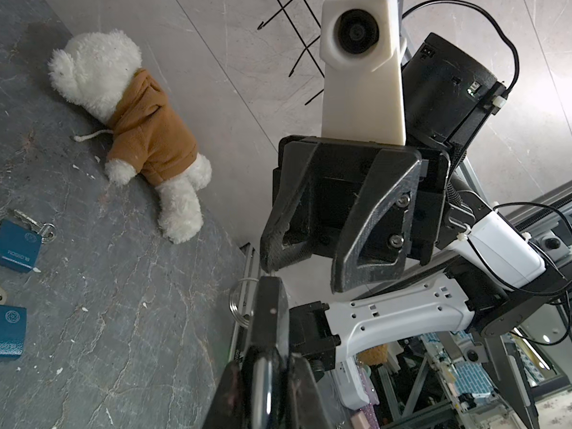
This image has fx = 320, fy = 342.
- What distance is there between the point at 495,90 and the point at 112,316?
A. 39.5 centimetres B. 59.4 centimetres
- A
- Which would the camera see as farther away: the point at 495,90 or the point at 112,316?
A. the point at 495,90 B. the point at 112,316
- B
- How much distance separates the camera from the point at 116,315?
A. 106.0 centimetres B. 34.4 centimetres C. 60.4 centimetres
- B
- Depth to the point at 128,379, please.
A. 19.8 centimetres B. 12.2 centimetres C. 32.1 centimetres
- C
